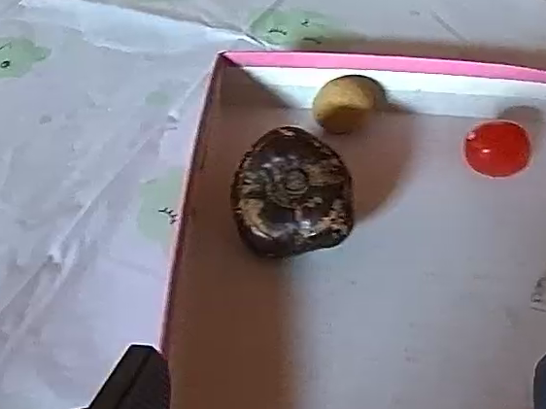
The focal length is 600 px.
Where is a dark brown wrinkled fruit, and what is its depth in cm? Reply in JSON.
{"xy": [292, 191], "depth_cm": 22.4}
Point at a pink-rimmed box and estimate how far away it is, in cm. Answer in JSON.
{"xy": [352, 393], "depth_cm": 19.9}
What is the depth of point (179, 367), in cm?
19.6
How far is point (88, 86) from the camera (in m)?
0.303
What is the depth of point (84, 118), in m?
0.285
